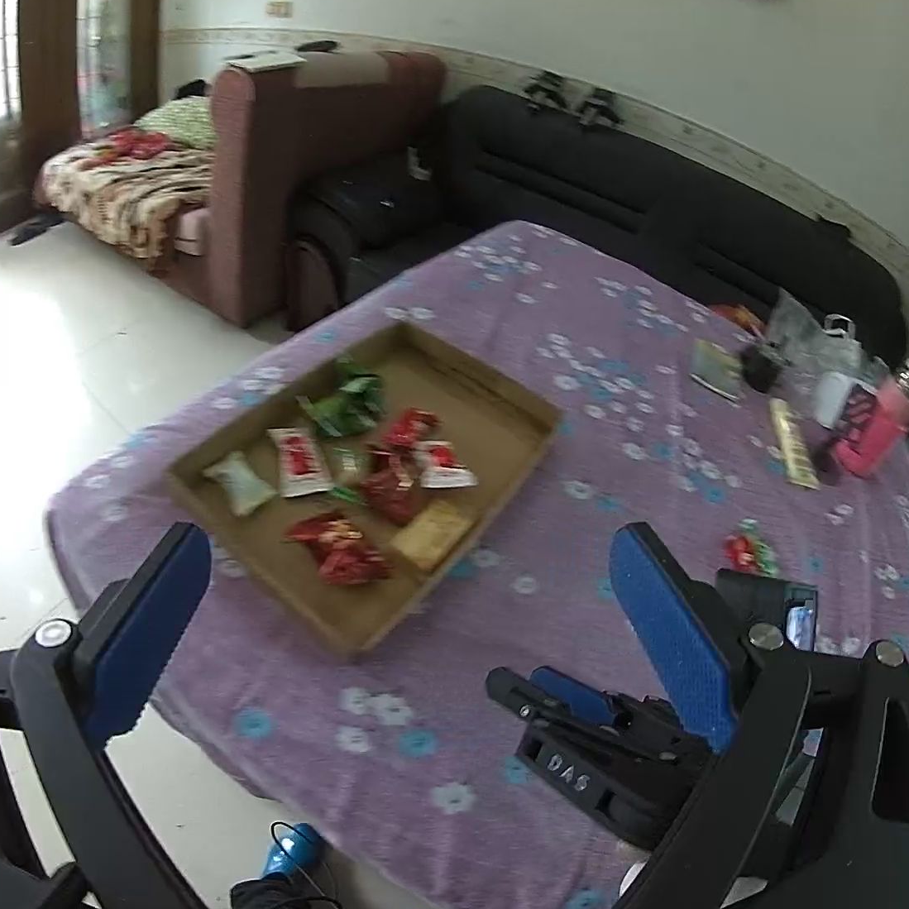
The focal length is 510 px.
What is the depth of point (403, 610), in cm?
30.4
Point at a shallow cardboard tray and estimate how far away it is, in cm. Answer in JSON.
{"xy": [497, 423], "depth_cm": 49.1}
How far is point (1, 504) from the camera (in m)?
1.036
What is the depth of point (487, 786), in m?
0.244
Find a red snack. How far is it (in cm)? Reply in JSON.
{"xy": [351, 562], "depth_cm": 33.3}
